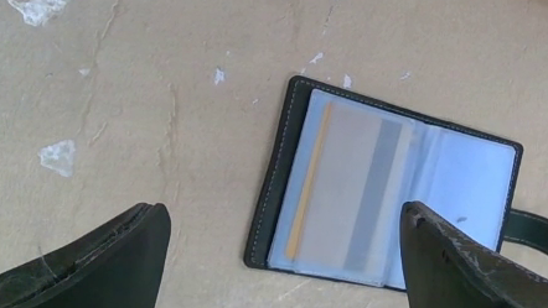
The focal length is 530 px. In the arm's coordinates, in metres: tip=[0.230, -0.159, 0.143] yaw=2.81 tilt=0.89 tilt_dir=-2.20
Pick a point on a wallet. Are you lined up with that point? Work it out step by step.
Wallet: at (368, 156)
Going straight down, the gripper lands at: (204, 175)
Offset right in the picture ≈ 0.089 m
Offset up in the picture ≈ 0.009 m
Picture right, in the arm's axes = (cos(yaw), sin(yaw)) = (cos(2.81), sin(2.81)) = (-0.946, 0.326)
Picture up, in the arm's axes = (-sin(yaw), cos(yaw)) = (-0.326, -0.946)
Move = offset right × picture right + offset up × picture up = 0.089 × (-0.946, 0.326) + 0.009 × (-0.326, -0.946) = (-0.087, 0.020) m
Goal = tip + move = (0.230, -0.159) + (-0.087, 0.020) = (0.143, -0.139) m
Length of the move = √((-0.087)² + 0.020²) = 0.089 m
Lined up (within 0.02 m)? 0.089 ≥ 0.02, so no
